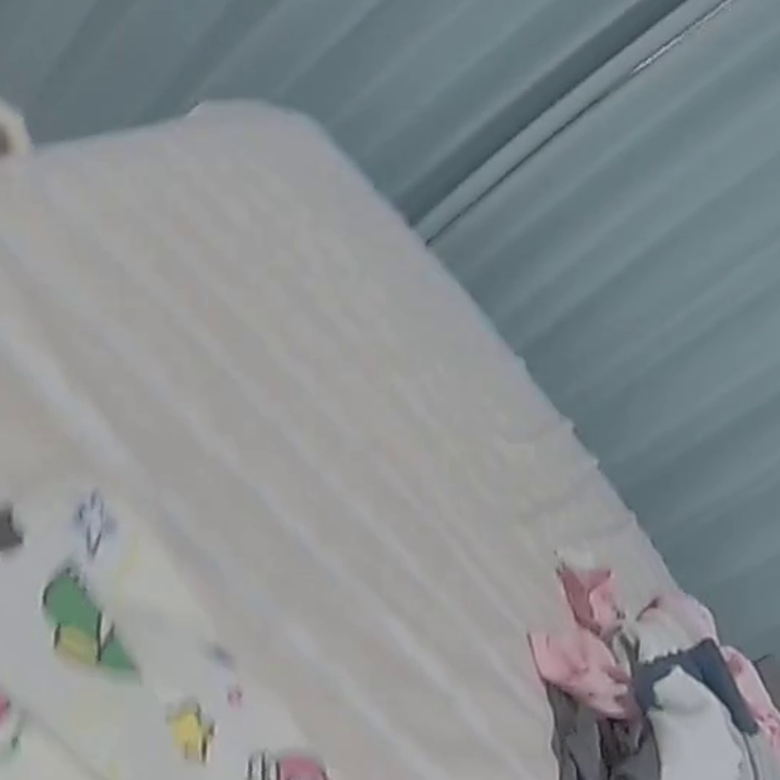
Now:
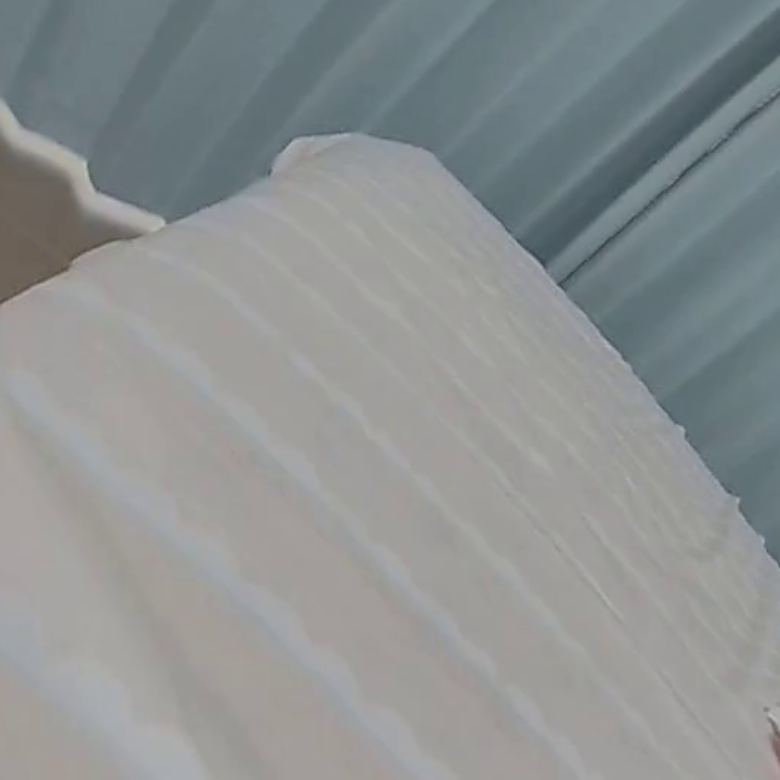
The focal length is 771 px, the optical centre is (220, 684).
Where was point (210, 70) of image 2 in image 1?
[135, 42]
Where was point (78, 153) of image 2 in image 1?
[16, 110]
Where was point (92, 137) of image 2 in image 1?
[31, 95]
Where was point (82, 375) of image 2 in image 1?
[8, 200]
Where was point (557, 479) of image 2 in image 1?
[366, 340]
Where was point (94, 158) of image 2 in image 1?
[31, 114]
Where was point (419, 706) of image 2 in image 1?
[211, 406]
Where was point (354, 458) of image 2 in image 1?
[187, 280]
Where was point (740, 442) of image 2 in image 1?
[591, 385]
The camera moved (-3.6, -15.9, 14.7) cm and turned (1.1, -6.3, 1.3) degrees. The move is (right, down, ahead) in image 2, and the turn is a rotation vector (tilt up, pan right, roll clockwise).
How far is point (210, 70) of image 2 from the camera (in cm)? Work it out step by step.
Match in image 1: (135, 42)
Lens distortion: too large to triangulate
Depth ≈ 101.5 cm
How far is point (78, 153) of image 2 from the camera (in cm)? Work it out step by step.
Match in image 1: (16, 110)
Lens distortion: too large to triangulate
Depth ≈ 116.8 cm
